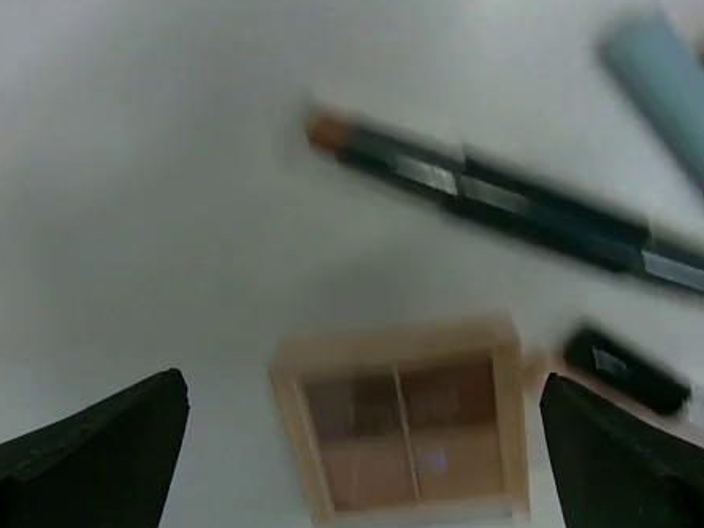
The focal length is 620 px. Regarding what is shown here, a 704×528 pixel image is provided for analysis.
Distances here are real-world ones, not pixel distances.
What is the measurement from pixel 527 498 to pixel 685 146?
0.117 meters

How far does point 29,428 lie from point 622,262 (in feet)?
0.581

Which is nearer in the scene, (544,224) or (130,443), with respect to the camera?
(130,443)

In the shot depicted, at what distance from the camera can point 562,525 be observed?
0.197 m

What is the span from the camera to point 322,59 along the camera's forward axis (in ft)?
0.471

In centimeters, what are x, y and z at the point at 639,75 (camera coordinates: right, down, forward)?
(6.4, -4.2, 13.6)

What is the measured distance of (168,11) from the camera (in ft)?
0.465

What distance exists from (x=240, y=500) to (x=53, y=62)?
5.37 inches

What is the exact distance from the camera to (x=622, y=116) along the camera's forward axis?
0.472 ft

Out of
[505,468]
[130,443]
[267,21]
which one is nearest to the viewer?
[130,443]

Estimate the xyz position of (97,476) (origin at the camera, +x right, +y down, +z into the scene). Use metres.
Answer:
(-0.043, 0.036, 0.106)

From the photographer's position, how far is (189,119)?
151 mm

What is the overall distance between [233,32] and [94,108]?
0.038m

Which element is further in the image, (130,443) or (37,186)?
(37,186)

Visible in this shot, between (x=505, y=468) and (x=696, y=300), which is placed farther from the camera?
(x=505, y=468)

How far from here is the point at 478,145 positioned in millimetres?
149

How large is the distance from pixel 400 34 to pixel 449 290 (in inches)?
2.55

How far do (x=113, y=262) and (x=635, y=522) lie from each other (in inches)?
5.39

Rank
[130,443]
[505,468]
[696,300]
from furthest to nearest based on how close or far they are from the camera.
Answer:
[505,468]
[696,300]
[130,443]

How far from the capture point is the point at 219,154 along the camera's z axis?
0.505ft

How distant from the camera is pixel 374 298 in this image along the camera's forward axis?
167 millimetres

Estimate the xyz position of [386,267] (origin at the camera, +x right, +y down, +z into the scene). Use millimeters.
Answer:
(9, 1, 163)

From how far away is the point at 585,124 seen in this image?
5.73 inches
